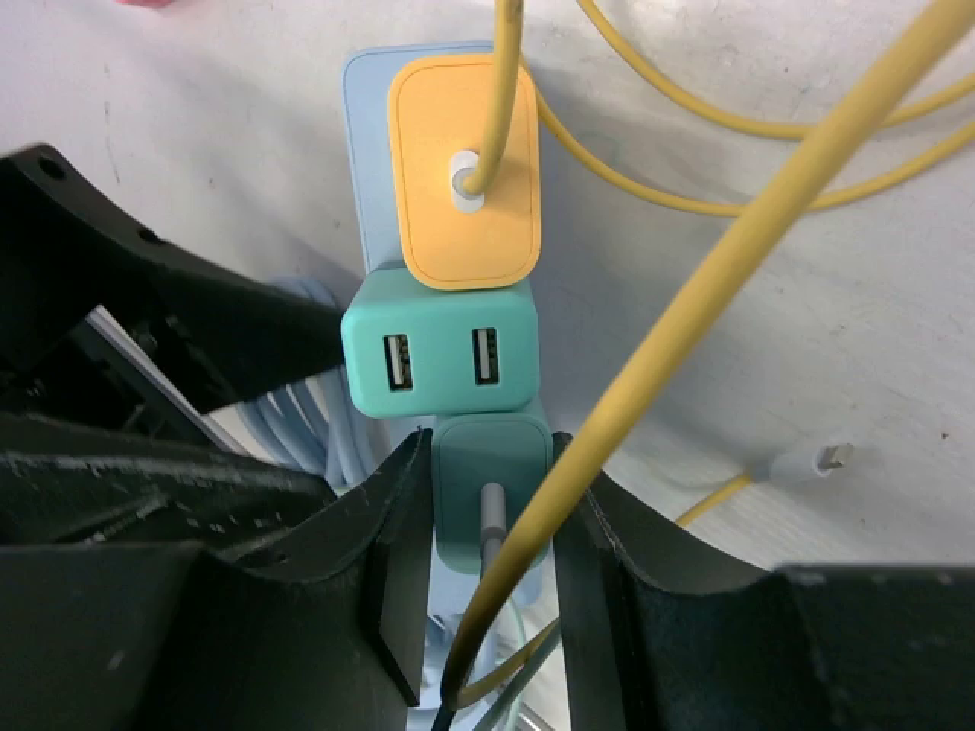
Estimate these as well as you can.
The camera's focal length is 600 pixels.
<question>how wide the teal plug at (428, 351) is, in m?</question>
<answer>I'd put it at 0.026 meters.</answer>
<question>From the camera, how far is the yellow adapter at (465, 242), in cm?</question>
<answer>That's 11.7 centimeters.</answer>
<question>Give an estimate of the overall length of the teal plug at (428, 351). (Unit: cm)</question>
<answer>4.0 centimeters end to end.</answer>
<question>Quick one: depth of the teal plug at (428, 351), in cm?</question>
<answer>The teal plug at (428, 351) sits about 12.3 centimeters away.</answer>
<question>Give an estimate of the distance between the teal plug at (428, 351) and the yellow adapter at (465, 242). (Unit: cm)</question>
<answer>About 2.3 centimeters.</answer>
